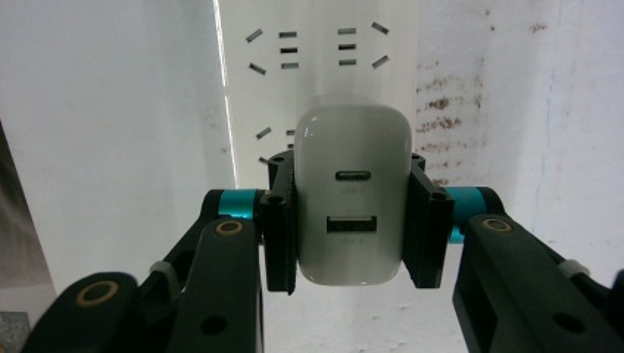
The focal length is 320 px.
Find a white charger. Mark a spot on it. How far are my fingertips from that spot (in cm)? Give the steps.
Where the fingertips would meet: pixel (337, 194), depth ≈ 11.2 cm
White charger: pixel (352, 136), depth ≈ 8.5 cm
Ahead = object depth - fingertip depth = 8.5 - 11.2 = -2.7 cm
Right of the fingertips ≈ 0.2 cm
Down from the fingertips ≈ -1.7 cm
Straight-line distance = sqrt(ahead^2 + right^2 + down^2) = sqrt((-2.7)^2 + 0.2^2 + (-1.7)^2) = 3.2 cm
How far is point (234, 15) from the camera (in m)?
0.13
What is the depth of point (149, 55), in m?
0.17
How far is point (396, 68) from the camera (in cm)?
13.9
